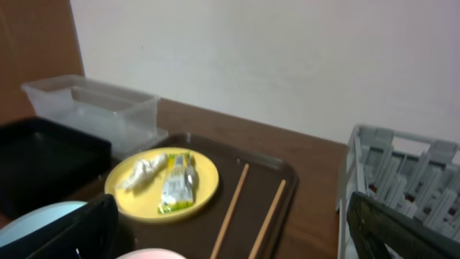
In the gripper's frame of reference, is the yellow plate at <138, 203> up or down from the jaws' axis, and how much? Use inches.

down by 7.4

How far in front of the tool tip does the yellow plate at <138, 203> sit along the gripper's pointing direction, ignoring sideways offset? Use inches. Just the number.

8.2

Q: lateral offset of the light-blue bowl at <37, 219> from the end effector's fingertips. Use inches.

left by 9.3

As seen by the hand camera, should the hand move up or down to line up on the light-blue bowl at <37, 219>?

down

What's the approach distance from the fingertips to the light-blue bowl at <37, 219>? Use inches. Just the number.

5.5

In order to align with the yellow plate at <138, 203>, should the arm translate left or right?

left

